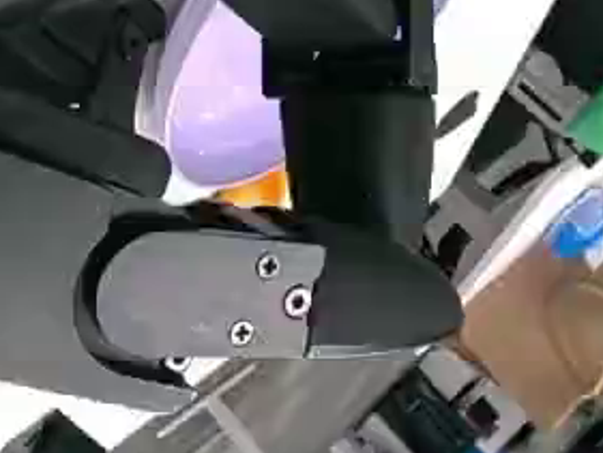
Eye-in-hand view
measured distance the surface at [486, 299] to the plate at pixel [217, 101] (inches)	44.2
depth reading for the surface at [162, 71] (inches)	12.5
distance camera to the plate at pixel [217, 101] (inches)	15.8
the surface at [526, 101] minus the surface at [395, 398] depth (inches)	-206.7
